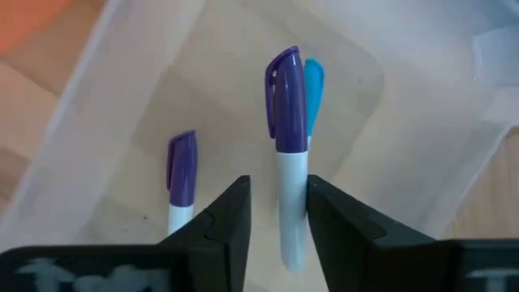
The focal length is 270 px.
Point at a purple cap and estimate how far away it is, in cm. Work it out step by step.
Pixel: (182, 155)
Edge pixels: (181, 134), (181, 206)
Size in pixels = 206 - 134 = 72 px
Actual size ≈ 3.7 cm
Depth = focal length · actual size / size in pixels = 270 · 3.7 / 72 = 13.9 cm
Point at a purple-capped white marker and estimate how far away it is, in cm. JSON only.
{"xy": [284, 74], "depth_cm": 9.7}
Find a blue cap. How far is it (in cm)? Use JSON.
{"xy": [314, 71], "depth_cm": 13.3}
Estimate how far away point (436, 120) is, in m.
0.161
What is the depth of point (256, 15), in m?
0.135
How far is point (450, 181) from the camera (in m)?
0.142
